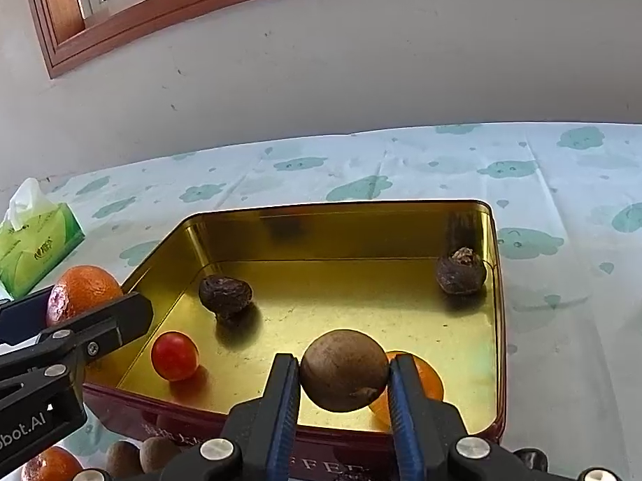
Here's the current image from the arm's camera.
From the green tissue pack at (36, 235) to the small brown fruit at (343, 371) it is 18.1in.
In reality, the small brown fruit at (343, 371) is 1.0in wide.
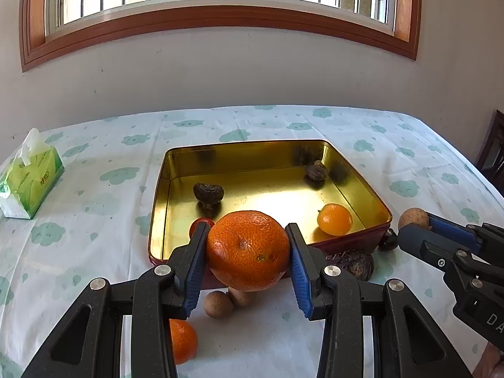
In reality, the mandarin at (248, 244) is 1.6in wide.
